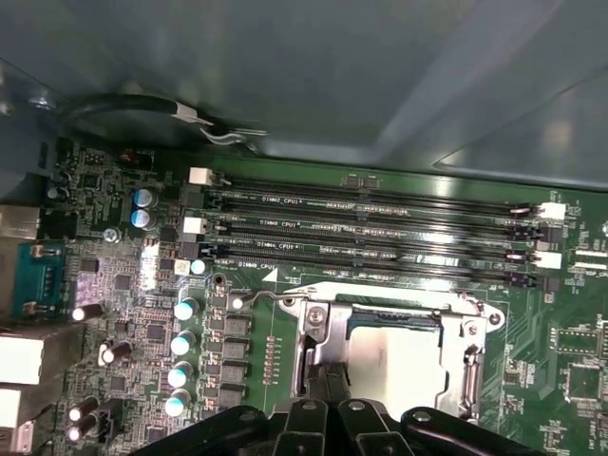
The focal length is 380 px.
Q1. Work out which of the surface at (509, 55) and the surface at (462, 180) is closer to the camera.
A1. The surface at (509, 55)

Q2. Work out which of the surface at (389, 122) and the surface at (521, 110) is closer to the camera.
A2. The surface at (521, 110)

Q3. Is the separation between the surface at (377, 22) and the camera under 10 centimeters? Answer yes or no.
A3. Yes

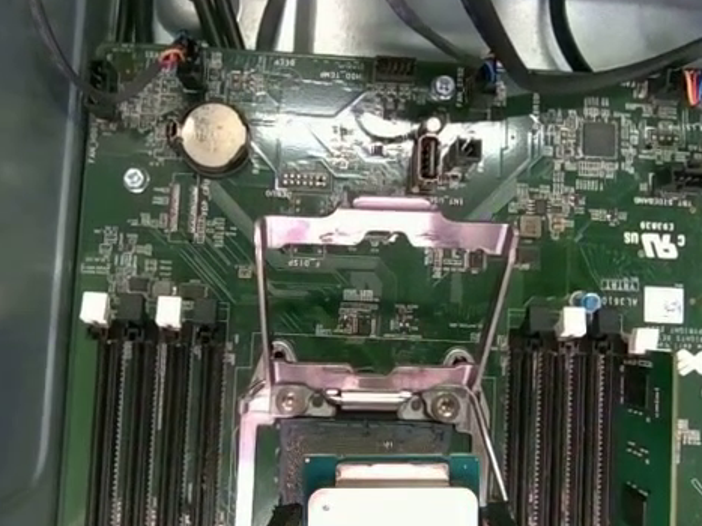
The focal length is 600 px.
Q4. Work out which of the surface at (38, 293) and the surface at (675, 152) is closer to the camera.
A4. The surface at (38, 293)

Q5. Work out which of the surface at (139, 379) and the surface at (347, 498) is closer to the camera.
A5. The surface at (347, 498)

Q6. Is the separation between the surface at (236, 361) and the camera under 40 centimeters? Answer yes or no.
A6. Yes

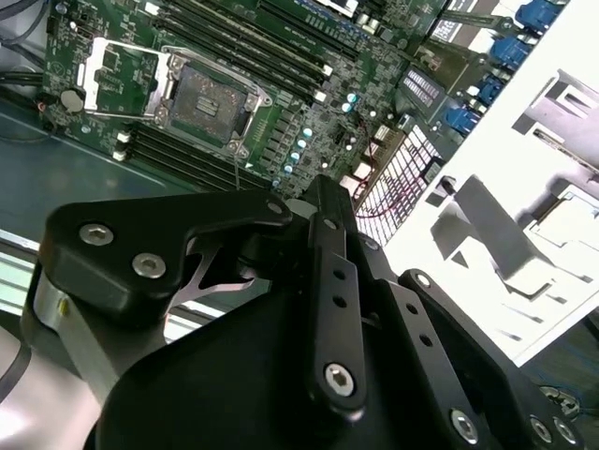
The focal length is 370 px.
Q7. Work out which of the surface at (283, 140) and the surface at (146, 322) is closer to the camera.
A7. The surface at (146, 322)

Q8. Work out which of the surface at (440, 151) and the surface at (306, 105) is closer to the camera.
A8. The surface at (440, 151)

Q9. Is the separation between the surface at (341, 344) and the camera under 3.3 centimeters? Answer yes or no.
A9. No

